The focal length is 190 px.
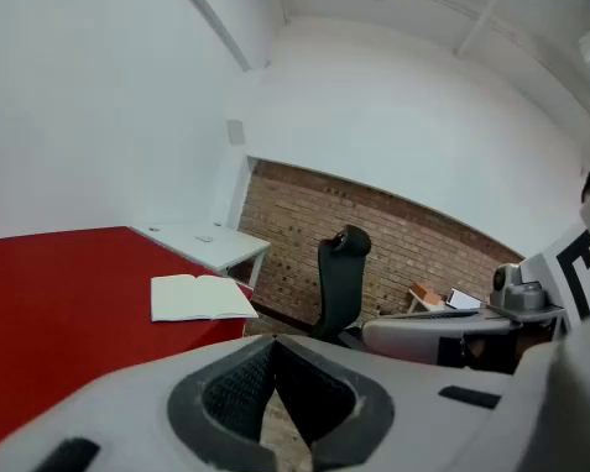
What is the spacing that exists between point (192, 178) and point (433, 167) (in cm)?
187.9

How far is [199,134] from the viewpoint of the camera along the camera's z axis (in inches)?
44.01

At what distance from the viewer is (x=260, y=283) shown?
1.79 meters

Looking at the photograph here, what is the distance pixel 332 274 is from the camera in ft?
3.38

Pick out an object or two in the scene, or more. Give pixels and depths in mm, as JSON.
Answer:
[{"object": "notebook", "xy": [200, 297], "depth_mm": 482}]

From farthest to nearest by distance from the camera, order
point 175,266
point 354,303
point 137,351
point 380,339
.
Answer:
point 354,303
point 175,266
point 137,351
point 380,339

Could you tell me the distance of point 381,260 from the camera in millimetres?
1595

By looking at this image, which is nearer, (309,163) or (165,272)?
(165,272)

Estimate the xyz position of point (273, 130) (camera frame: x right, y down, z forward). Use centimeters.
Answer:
(-16.7, -92.5, 151.0)

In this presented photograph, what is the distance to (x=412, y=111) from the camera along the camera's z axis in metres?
1.32

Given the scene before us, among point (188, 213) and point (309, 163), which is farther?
point (309, 163)

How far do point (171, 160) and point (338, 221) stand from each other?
1359 mm

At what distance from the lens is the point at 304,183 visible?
1.66m

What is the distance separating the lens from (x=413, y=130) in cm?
133.6

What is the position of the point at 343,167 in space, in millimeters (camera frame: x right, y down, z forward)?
(391, -550, 1455)

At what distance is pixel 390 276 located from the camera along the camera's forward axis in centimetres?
158.8

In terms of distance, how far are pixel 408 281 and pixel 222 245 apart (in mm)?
1596

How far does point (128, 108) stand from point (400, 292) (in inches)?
90.18
